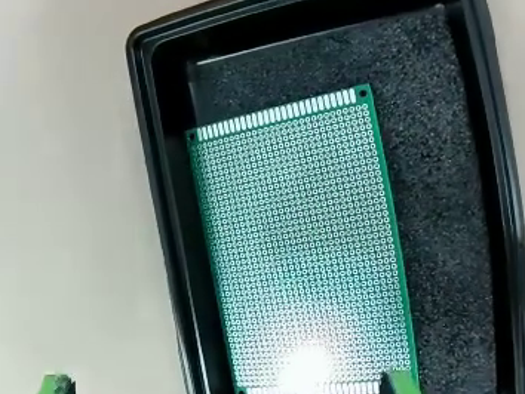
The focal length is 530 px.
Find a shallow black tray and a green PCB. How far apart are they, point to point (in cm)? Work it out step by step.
Shallow black tray: at (156, 64), depth: about 21.1 cm
Green PCB: at (310, 248), depth: about 21.0 cm
Difference in the image plane: about 9.8 cm
Depth difference = 21.1 - 21.0 = 0.1 cm
Total distance = sqrt(difference in the image plane^2 + depth difference^2) = sqrt(9.8^2 + 0.1^2) = 9.8 cm
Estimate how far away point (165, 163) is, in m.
0.214
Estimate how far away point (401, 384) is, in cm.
12.1
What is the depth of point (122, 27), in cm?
24.0
